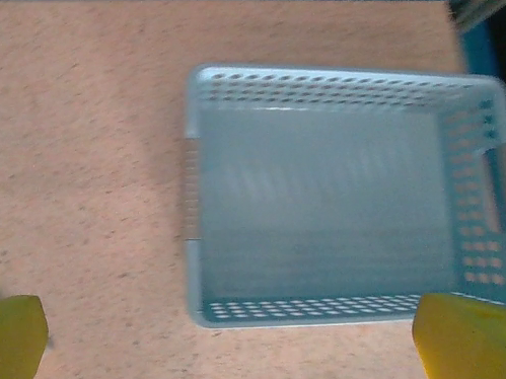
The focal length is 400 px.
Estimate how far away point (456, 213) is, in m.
0.410
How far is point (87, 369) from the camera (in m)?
0.347
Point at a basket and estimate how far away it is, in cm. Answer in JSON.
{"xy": [350, 193], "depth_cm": 40.9}
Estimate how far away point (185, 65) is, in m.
0.415
